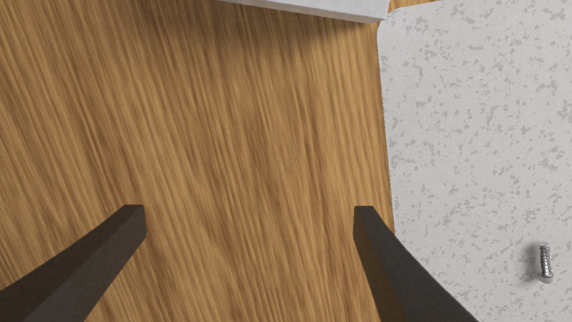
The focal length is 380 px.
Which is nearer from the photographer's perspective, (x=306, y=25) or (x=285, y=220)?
(x=306, y=25)

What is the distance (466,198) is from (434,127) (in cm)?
4.6

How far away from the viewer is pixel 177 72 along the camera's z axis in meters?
0.19

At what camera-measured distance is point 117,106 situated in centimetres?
19.5

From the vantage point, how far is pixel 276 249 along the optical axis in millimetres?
219

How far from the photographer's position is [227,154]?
0.20 metres

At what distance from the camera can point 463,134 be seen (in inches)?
7.85

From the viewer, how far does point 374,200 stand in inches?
8.29

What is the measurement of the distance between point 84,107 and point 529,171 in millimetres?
237

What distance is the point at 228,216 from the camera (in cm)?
21.3

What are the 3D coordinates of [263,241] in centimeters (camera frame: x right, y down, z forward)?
(-1.3, 4.6, 21.8)

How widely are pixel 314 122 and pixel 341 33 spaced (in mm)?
45

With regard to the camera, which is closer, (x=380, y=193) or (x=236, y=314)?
(x=380, y=193)

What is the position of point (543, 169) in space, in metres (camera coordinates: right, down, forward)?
(0.139, 0.005, 0.205)

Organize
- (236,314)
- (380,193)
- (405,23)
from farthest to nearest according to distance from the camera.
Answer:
(236,314) > (380,193) > (405,23)

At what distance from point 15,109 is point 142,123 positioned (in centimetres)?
6.5

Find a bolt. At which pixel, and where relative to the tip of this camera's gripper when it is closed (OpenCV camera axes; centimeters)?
[545,264], offset (16.2, 3.5, 6.5)

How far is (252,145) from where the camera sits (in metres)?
0.20
